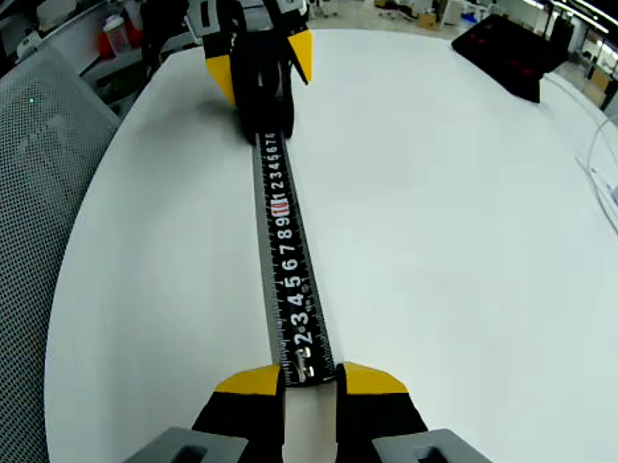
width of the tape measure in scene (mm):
27
